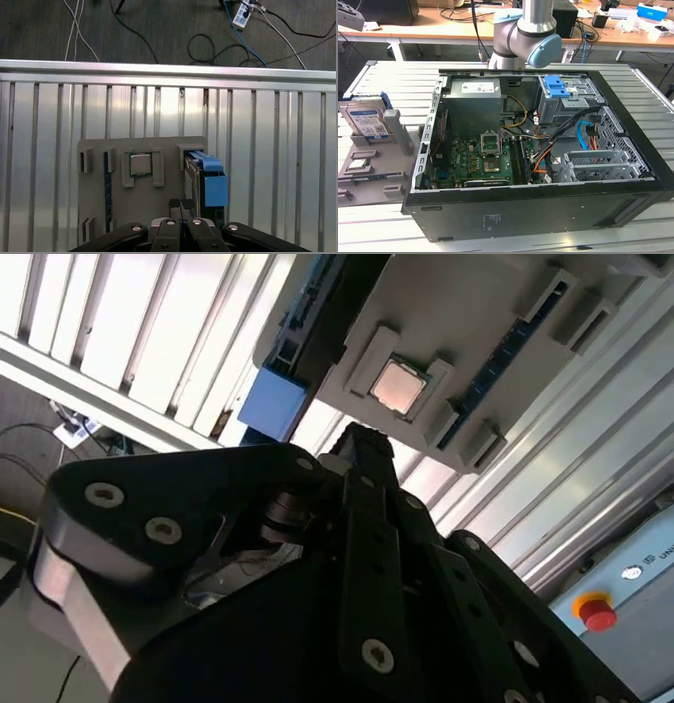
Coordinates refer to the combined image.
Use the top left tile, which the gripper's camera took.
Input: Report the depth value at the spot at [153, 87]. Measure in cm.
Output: It's about 34.4 cm away.
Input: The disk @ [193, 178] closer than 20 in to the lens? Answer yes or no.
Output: Yes.
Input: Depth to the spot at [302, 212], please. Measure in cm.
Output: Estimated at 34.4 cm.
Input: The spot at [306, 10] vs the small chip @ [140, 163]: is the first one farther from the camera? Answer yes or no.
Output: Yes.
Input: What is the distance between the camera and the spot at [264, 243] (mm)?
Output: About 98 mm from the camera.
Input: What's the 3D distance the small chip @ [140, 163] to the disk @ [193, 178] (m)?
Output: Close to 0.126 m.
